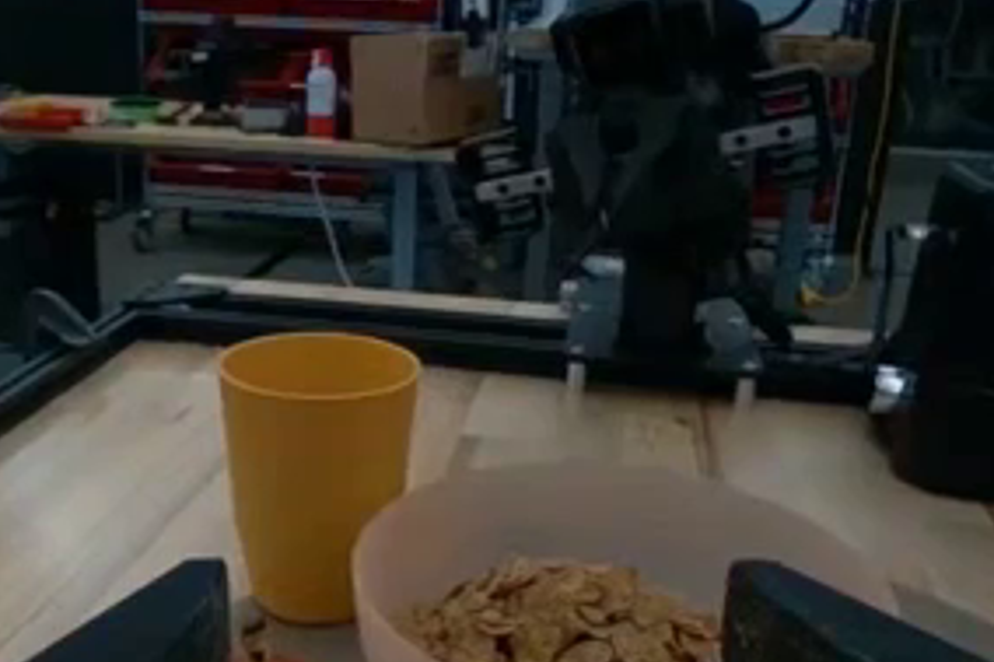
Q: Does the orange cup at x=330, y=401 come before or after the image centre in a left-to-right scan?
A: Before
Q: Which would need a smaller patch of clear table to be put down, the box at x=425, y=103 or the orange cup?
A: The orange cup
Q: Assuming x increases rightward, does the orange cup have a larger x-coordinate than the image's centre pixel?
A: No
